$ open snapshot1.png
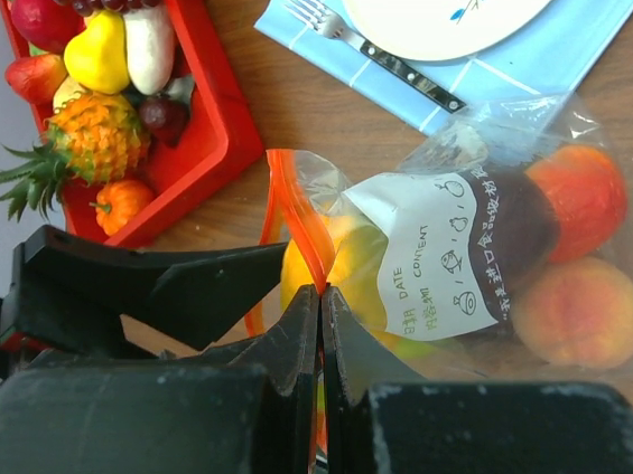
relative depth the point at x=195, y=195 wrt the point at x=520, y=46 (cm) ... 16
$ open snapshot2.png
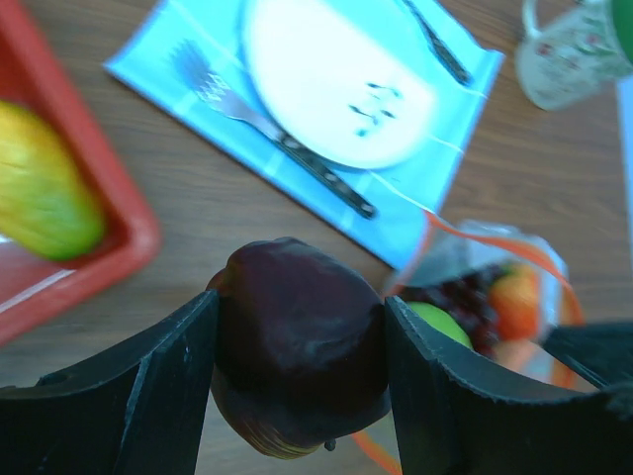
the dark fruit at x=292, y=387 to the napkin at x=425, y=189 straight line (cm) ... 32
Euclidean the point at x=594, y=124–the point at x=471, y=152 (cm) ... 28
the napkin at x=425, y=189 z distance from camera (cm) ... 40
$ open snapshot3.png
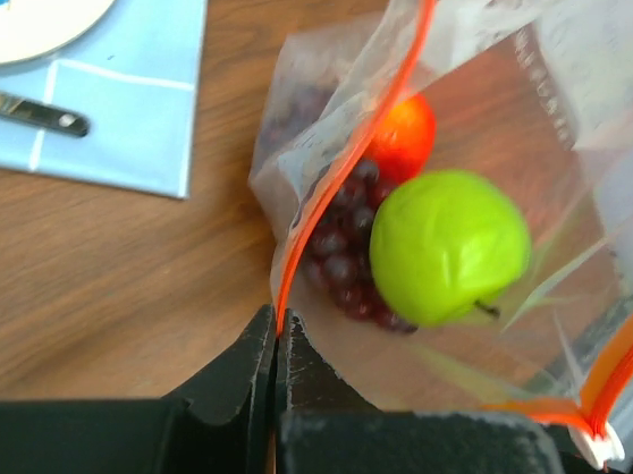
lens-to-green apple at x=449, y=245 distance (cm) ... 22
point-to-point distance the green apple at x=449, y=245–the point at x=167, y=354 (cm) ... 18
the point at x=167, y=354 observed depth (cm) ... 27
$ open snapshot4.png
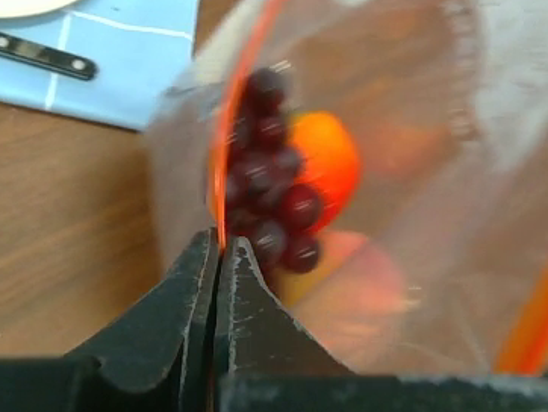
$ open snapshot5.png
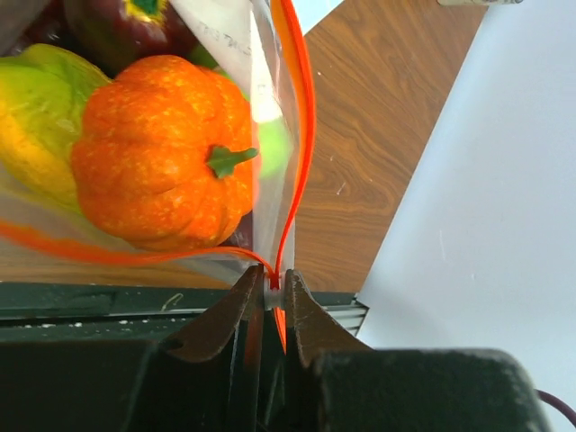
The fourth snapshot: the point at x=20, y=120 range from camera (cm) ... 35
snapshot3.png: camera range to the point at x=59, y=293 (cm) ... 25
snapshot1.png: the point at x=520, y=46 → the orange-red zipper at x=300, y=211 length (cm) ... 27
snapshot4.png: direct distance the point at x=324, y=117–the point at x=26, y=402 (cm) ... 29
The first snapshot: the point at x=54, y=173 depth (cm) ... 51
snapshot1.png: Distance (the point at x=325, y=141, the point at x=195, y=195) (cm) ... 16
